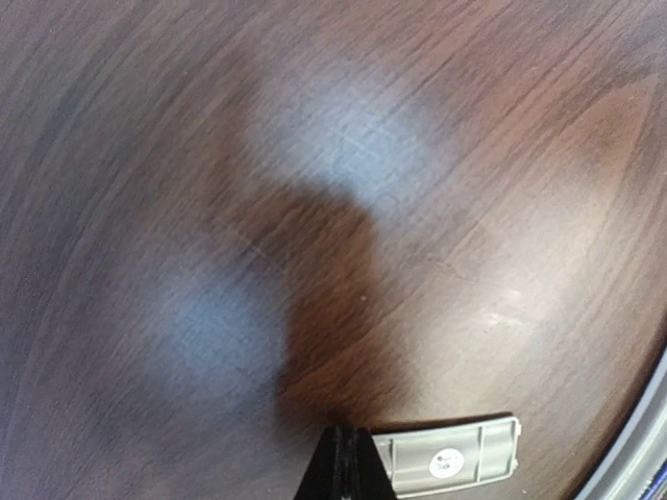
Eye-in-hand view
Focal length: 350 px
Question: Roughly how far is the spot at column 558, row 402 from the spot at column 275, row 171 in the actual scene? [inches] A rough figure will do.
Answer: 5 inches

Question: For this image, determine the depth of the spot at column 275, row 171. [inches] A rough figure will do.
Answer: 3 inches

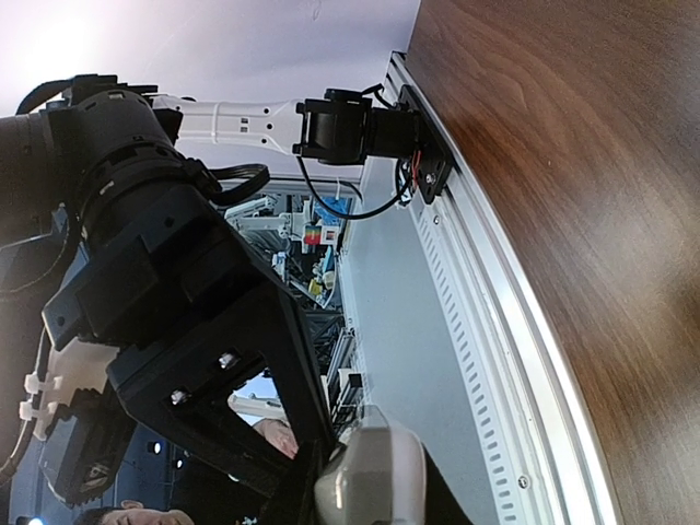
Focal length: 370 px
Question: Roughly how far is the spot at column 420, row 177 from the spot at column 115, row 331 in the actual scene? [inches] A rough figure will do.
Answer: 16 inches

Question: For this image, determine the depth of the spot at column 115, row 331. [inches] A rough figure will do.
Answer: 3 inches

